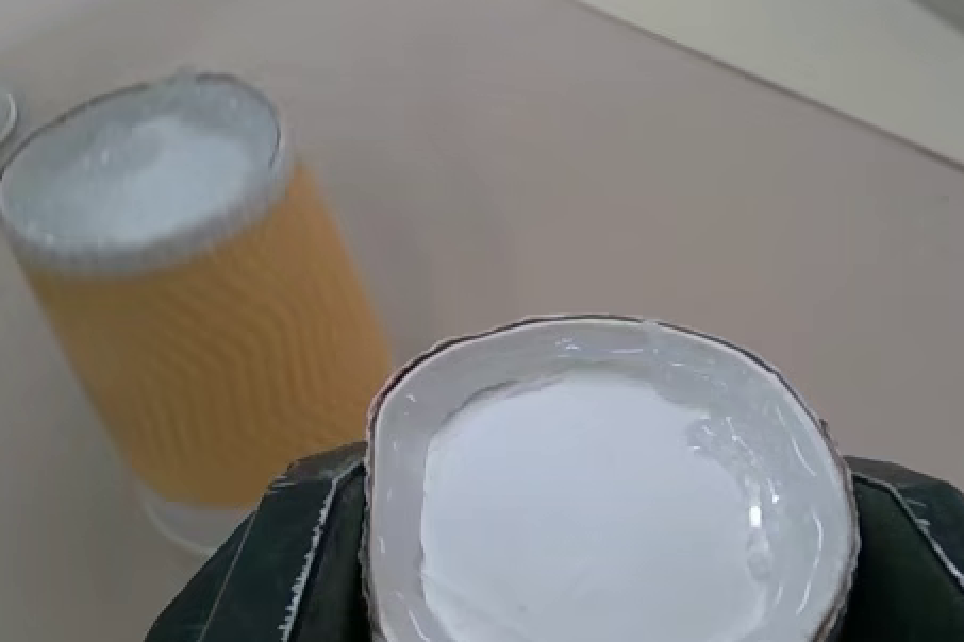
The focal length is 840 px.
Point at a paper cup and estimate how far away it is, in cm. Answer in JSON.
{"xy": [613, 524], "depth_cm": 8.5}
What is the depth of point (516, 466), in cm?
9.0
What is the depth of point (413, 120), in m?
0.302
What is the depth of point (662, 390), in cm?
9.6
